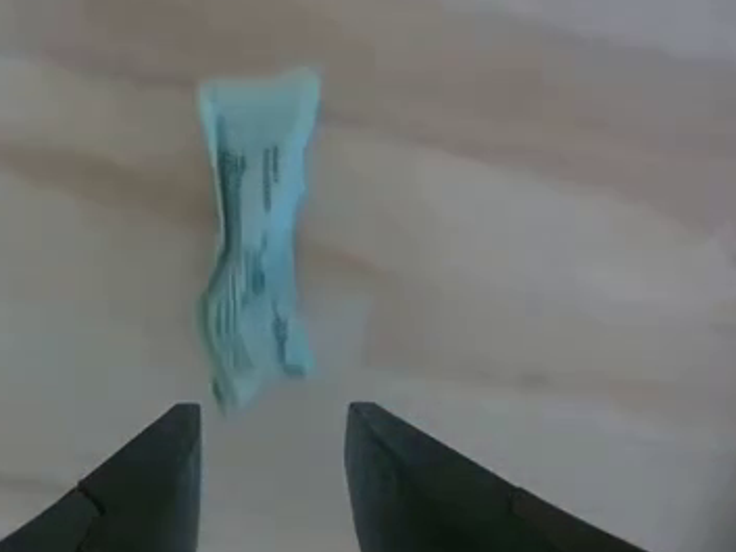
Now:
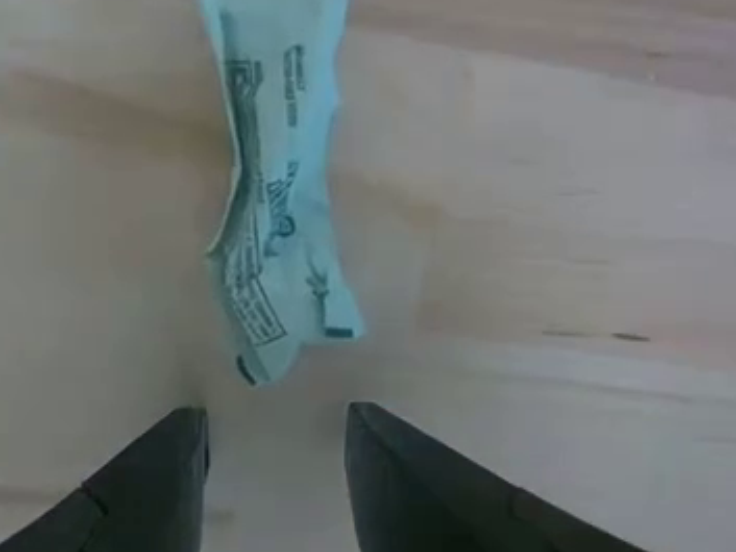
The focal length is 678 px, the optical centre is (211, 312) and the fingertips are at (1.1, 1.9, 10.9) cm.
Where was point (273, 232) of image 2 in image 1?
[247, 286]
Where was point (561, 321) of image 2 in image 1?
[482, 364]
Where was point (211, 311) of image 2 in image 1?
[194, 347]
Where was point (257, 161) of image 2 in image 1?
[238, 231]
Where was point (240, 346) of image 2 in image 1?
[217, 375]
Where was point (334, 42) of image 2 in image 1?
[303, 146]
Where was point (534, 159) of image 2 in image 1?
[465, 235]
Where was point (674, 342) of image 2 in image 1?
[575, 385]
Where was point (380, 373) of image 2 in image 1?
[329, 401]
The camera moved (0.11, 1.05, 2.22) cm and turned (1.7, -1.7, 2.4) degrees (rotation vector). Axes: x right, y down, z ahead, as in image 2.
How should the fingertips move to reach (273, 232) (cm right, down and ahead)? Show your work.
Match in image 1: (247, 286)
Lens distortion: small
Corrected for the turn = (247, 286) rotated by (-1.7, 1.7, -2.4) degrees = (266, 304)
Parallax in y = 304 - 232 = 72 px
Pixels from centre = 304 - 312 = -8 px
Depth = (focal length * move down - pixels from centre * move ahead) / parallax = (678 * 1.05 - (-8) * 2.22) / 72 = (711.9 - (-17.76)) / 72 = 729.66 / 72 = 10.1 cm
Right of the camera = (x - centre x) * depth / focal length = (273 - 211) * 10.1 / 678 = 0.9 cm
Down from the camera = (y - centre y) * depth / focal length = (232 - 312) * 10.1 / 678 = -1.2 cm
Offset = (right, down, depth) - fingertips = (0.9, -1.2, 10.1) - (1.1, 1.9, 10.9) = (-0.2, -3.1, -0.8) cm
Between the fingers? no
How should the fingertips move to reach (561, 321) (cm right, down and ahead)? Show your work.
Match in image 1: (482, 364)
Lens distortion: small
Corrected for the turn = (482, 364) rotated by (-1.7, 1.7, -2.4) degrees = (509, 373)
Parallax in x = 509 - 561 = -52 px
Pixels from centre = 509 - 211 = 298 px
Depth = (focal length * move right - pixels from centre * move ahead) / parallax = (678 * 0.11 - 298 * 2.22) / (-52) = (74.58 - 661.56) / (-52) = -586.98 / (-52) = 11.3 cm
Right of the camera = (x - centre x) * depth / focal length = (561 - 211) * 11.3 / 678 = 5.8 cm
Down from the camera = (y - centre y) * depth / focal length = (321 - 312) * 11.3 / 678 = 0.1 cm
Offset = (right, down, depth) - fingertips = (5.8, 0.1, 11.3) - (1.1, 1.9, 10.9) = (4.7, -1.8, 0.4) cm
Between the fingers? maybe
